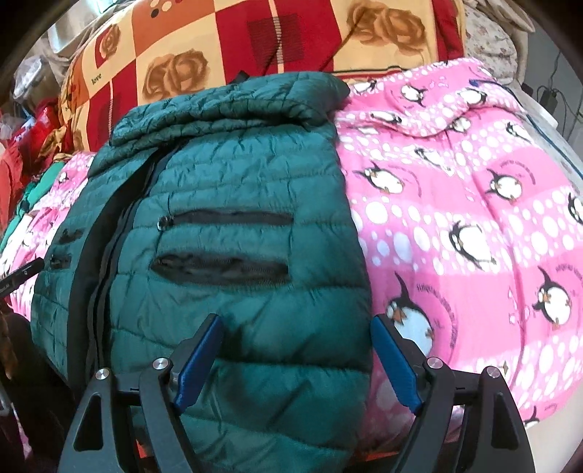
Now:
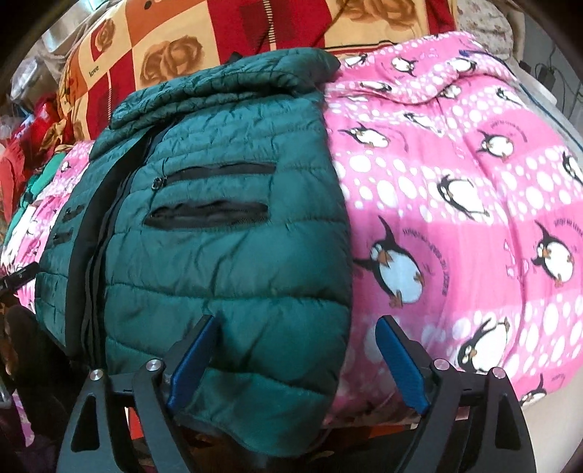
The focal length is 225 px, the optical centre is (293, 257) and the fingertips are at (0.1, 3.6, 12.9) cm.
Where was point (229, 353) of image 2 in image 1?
[256, 414]
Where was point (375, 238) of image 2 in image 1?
[391, 296]
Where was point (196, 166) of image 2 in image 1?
[206, 208]
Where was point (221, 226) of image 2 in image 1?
[239, 286]
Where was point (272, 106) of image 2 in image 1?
[284, 140]
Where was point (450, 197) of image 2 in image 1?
[460, 246]
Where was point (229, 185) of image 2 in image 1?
[244, 238]
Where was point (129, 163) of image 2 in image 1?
[131, 191]
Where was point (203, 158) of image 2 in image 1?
[213, 199]
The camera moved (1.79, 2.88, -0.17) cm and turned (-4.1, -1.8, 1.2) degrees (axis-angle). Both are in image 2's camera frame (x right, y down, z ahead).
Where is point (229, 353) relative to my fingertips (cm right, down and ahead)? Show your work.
Same point in image 1: (256, 414)
Lens distortion: too large to triangulate
Estimated depth ≈ 10.7 cm
Right of the camera ≈ -3.4 cm
Down from the camera ≈ 5.0 cm
Offset = (right, down, depth) − fingertips = (-3.4, 5.0, 10.7) − (0.1, 3.6, 12.9) = (-3.5, 1.4, -2.2) cm
Is that point where the fingertips would close? maybe
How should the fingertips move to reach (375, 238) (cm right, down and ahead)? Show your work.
Same point in image 1: (391, 296)
Lens distortion: too large to triangulate
Estimated depth ≈ 14.9 cm
Right of the camera ≈ 5.7 cm
Down from the camera ≈ -1.4 cm
Offset = (right, down, depth) − fingertips = (5.7, -1.4, 14.9) − (0.1, 3.6, 12.9) = (5.6, -5.0, 2.0) cm
Is that point where the fingertips would close? no
